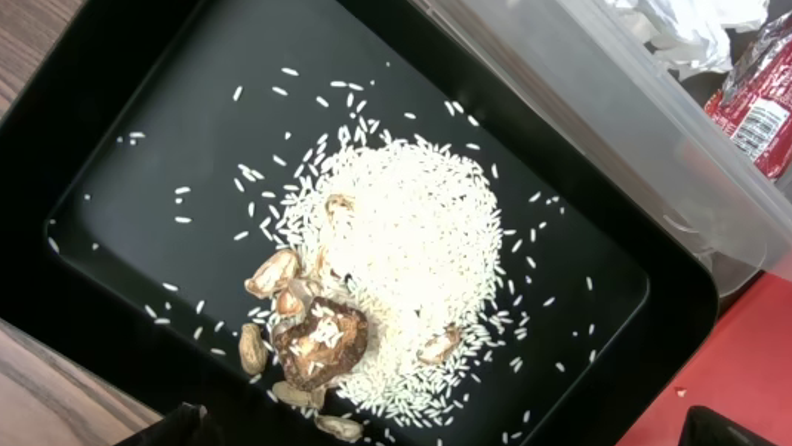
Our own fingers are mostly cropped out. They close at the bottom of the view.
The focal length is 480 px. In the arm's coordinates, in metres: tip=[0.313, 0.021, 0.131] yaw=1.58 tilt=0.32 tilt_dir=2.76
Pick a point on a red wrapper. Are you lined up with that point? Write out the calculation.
Red wrapper: pixel (783, 68)
Going straight down, the gripper lands at: (414, 288)
Error right in the image: about 0.169 m
Error up in the image: about 0.101 m
Image right, in the arm's axes = (cos(yaw), sin(yaw)) = (cos(1.58), sin(1.58)) = (-0.009, 1.000)
Image up, in the arm's axes = (-sin(yaw), cos(yaw)) = (-1.000, -0.009)
Move = error right * image right + error up * image up = 0.169 * (-0.009, 1.000) + 0.101 * (-1.000, -0.009) = (-0.103, 0.168) m
Goal = tip + move = (0.313, 0.021) + (-0.103, 0.168) = (0.210, 0.189) m
Distance to move = sqrt((-0.103)^2 + 0.168^2) = 0.197 m
Lined up (within 0.02 m)? 0.197 >= 0.02, so no
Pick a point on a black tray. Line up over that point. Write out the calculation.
Black tray: pixel (125, 142)
Going straight down, the gripper lands at: (414, 288)
Error right in the image: about -0.124 m
Error up in the image: about 0.066 m
Image right, in the arm's axes = (cos(yaw), sin(yaw)) = (cos(1.58), sin(1.58)) = (-0.009, 1.000)
Image up, in the arm's axes = (-sin(yaw), cos(yaw)) = (-1.000, -0.009)
Move = error right * image right + error up * image up = -0.124 * (-0.009, 1.000) + 0.066 * (-1.000, -0.009) = (-0.065, -0.125) m
Goal = tip + move = (0.313, 0.021) + (-0.065, -0.125) = (0.248, -0.104) m
Distance to move = sqrt((-0.065)^2 + (-0.125)^2) = 0.141 m
Lined up already (within 0.02 m)? 0.141 >= 0.02, so no
